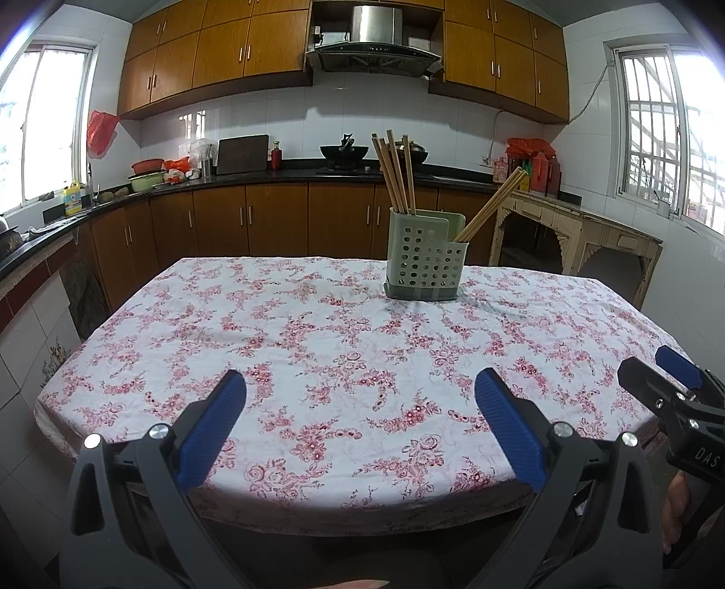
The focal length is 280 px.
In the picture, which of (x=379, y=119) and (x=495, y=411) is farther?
(x=379, y=119)

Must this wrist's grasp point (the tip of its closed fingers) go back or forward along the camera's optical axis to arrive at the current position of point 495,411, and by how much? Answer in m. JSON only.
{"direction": "back", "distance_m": 0.038}

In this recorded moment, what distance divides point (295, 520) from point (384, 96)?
2.306m

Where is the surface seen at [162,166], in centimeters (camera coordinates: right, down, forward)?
(-163.4, -106.4, 166.2)

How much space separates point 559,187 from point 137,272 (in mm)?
3193

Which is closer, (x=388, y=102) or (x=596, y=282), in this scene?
(x=596, y=282)

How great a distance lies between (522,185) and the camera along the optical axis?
181.8 centimetres

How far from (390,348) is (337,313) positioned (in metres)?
0.107

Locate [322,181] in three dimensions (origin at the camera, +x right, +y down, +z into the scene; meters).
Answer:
(-0.224, -0.648, 1.481)

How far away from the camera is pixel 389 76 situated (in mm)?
1637

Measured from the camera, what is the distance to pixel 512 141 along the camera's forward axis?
71.31 inches

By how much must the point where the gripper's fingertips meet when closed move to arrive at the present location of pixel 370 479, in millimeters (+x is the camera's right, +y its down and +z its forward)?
(8, 113, 59)

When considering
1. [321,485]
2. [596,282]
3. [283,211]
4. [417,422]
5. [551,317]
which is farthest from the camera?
[283,211]

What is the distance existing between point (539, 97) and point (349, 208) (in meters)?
1.729

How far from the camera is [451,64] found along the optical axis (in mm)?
1295

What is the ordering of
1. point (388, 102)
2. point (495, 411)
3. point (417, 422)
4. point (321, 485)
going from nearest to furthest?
point (495, 411), point (321, 485), point (417, 422), point (388, 102)

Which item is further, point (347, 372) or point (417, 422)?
point (347, 372)

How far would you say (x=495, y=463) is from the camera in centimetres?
19.7

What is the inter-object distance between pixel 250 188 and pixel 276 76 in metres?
0.842

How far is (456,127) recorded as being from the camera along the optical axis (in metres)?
1.828

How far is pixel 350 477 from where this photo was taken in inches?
7.49

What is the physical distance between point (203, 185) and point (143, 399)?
1.617 metres

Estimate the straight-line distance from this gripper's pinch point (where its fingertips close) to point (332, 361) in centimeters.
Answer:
19.8

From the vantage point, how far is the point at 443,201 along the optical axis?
1558 millimetres

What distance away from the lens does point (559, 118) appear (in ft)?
4.711

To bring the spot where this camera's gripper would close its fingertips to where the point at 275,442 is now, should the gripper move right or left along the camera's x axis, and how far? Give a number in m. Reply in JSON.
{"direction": "left", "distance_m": 0.076}

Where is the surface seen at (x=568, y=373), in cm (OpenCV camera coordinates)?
(28.9, 10.9, 29.9)
